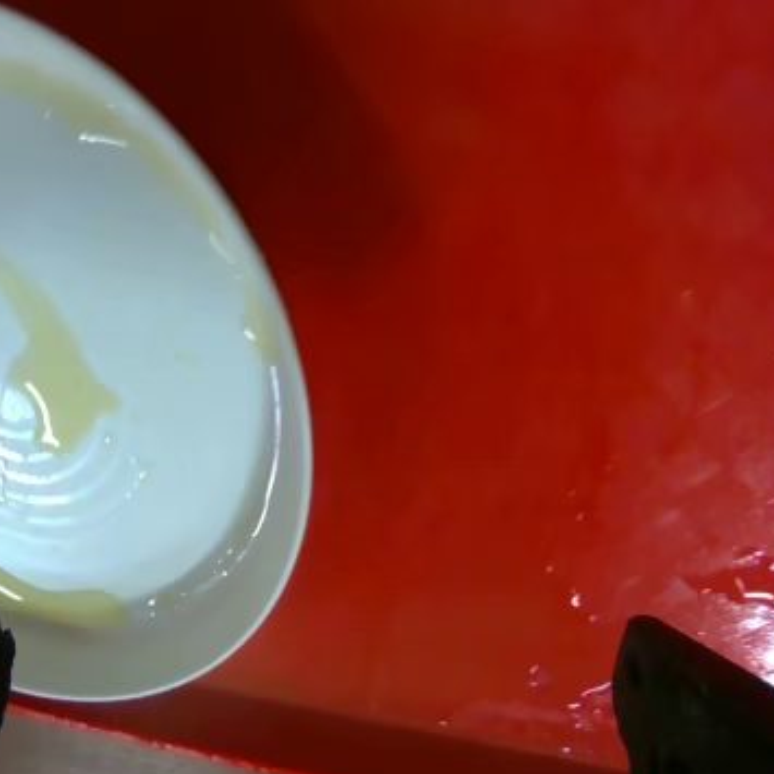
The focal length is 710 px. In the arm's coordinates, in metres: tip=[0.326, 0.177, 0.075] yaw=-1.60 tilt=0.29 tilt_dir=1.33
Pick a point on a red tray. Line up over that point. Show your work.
Red tray: at (626, 216)
Going straight down, the gripper lands at: (405, 419)
Gap right in the image ~ 0.042 m
Gap up in the image ~ 0.049 m
Image right, in the arm's axes = (cos(yaw), sin(yaw)) = (cos(-1.60), sin(-1.60)) = (-0.029, -1.000)
Image up, in the arm's axes = (-sin(yaw), cos(yaw)) = (1.000, -0.029)
Move = gap right * image right + gap up * image up = 0.042 * (-0.029, -1.000) + 0.049 * (1.000, -0.029) = (0.048, -0.043) m
Goal = tip + move = (0.326, 0.177) + (0.048, -0.043) = (0.374, 0.134) m
Length of the move = sqrt(0.048**2 + (-0.043)**2) = 0.064 m
Lined up before the move (within 0.02 m)? 0.064 >= 0.02, so no
